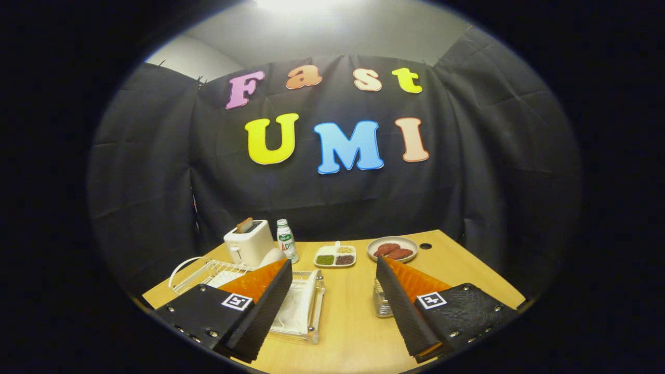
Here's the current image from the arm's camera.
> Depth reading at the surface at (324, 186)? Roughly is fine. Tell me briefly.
Around 86cm.
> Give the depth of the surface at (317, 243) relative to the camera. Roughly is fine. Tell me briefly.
It's about 74cm away.
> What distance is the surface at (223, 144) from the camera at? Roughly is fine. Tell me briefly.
Around 79cm.
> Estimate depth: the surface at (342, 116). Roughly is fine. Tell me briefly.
Looks like 83cm.
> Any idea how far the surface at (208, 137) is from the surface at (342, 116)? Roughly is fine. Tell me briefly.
I'd say 84cm.
